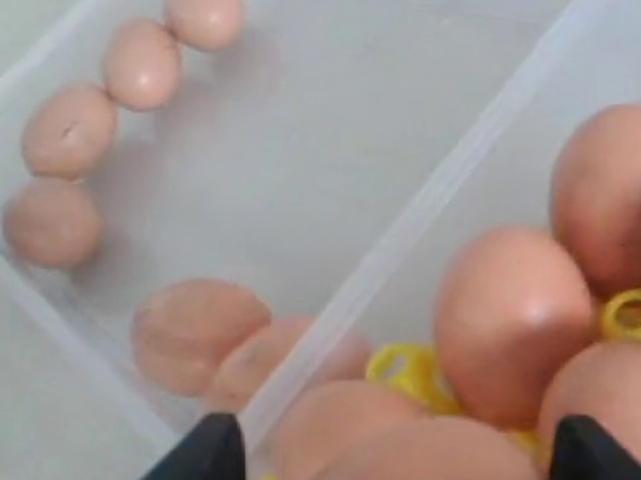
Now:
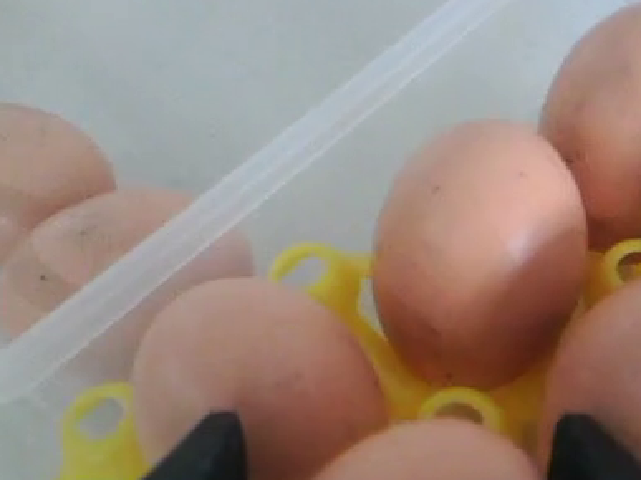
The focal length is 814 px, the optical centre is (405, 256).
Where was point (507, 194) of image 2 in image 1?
[513, 280]
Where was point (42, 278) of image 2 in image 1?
[229, 400]
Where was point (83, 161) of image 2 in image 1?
[244, 310]
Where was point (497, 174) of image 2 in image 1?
[504, 268]
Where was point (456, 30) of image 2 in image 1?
[477, 161]
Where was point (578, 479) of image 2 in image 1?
on the gripper
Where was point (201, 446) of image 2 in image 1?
on the gripper
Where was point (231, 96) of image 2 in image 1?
[344, 233]
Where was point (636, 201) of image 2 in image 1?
[624, 260]
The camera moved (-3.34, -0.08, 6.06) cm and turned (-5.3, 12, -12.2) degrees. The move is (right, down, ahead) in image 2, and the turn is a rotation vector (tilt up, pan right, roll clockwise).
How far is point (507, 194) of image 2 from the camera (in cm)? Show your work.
In image 1: (513, 280)
Lens distortion: small
Corrected for the turn = (513, 280) rotated by (5.3, -12, 12.2) degrees = (343, 209)
Disparity in x = 343 - 507 = -164 px
Pixels from centre = 343 - 405 = -62 px
Depth = (focal length * move right - pixels from centre * move ahead) / disparity = (814 * (-3.34) - (-62) * 6.06) / (-164) = (-2718.76 - (-375.72)) / (-164) = -2343.04 / (-164) = 14.3 cm
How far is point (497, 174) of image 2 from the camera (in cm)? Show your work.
In image 1: (504, 268)
Lens distortion: small
Corrected for the turn = (504, 268) rotated by (5.3, -12, 12.2) degrees = (337, 195)
Disparity in x = 337 - 497 = -160 px
Pixels from centre = 337 - 405 = -68 px
Depth = (focal length * move right - pixels from centre * move ahead) / disparity = (814 * (-3.34) - (-68) * 6.06) / (-160) = (-2718.76 - (-412.08)) / (-160) = -2306.68 / (-160) = 14.4 cm
